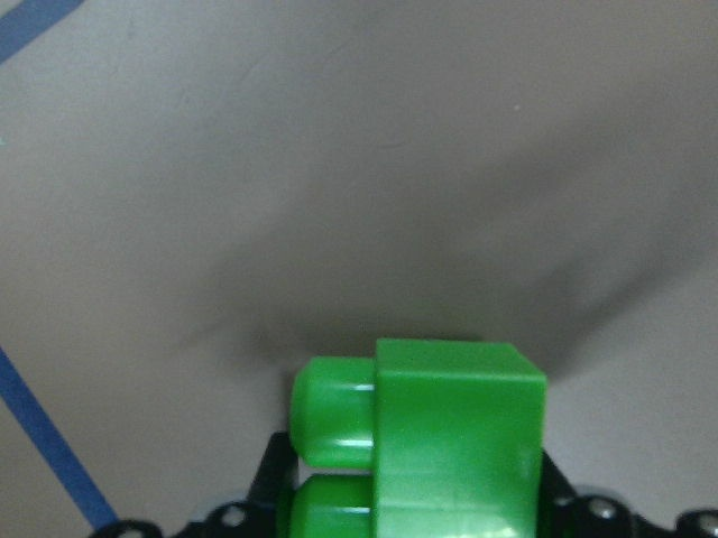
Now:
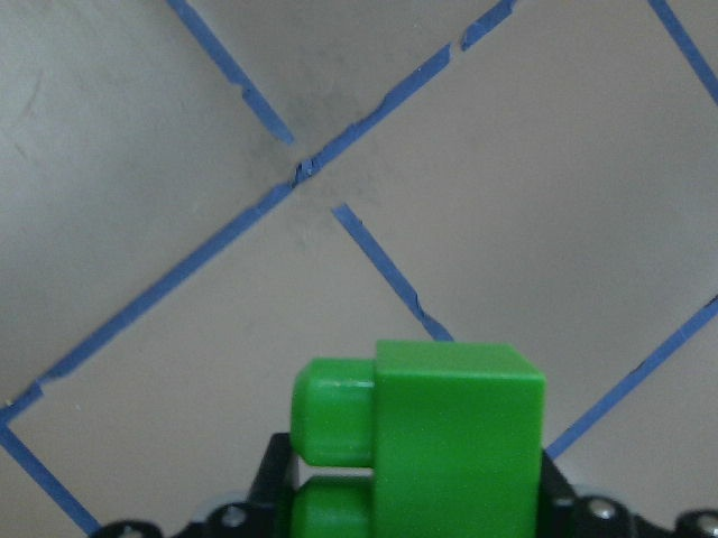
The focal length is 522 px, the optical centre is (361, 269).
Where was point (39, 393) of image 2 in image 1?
out of view
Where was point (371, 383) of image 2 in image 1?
moved
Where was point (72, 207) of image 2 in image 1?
out of view
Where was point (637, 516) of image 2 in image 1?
on the gripper
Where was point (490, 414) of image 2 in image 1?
moved
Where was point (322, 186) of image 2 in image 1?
out of view
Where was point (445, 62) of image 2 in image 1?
out of view
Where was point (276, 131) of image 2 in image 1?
out of view
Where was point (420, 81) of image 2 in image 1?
out of view
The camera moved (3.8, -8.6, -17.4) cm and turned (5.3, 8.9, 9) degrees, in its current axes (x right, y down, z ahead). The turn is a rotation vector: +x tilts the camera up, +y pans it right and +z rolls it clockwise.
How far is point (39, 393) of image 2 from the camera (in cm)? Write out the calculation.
Match in image 1: out of view, so can't triangulate
Estimated depth ≈ 30.7 cm
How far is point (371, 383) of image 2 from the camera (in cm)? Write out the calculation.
Match in image 1: it moved, so can't triangulate
Estimated depth ≈ 11.9 cm
